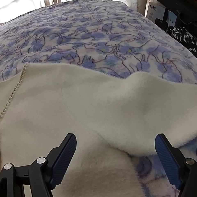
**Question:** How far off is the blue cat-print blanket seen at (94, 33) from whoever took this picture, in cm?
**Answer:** 44.0 centimetres.

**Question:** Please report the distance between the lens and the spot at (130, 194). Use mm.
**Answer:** 148 millimetres.

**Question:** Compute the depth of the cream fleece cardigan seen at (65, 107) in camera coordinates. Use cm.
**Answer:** 24.6 centimetres.

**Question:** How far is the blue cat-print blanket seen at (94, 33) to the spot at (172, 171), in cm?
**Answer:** 48.5 centimetres.

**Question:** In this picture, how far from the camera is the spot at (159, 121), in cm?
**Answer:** 22.1 centimetres.

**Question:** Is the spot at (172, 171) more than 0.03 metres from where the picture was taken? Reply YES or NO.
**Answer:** YES.

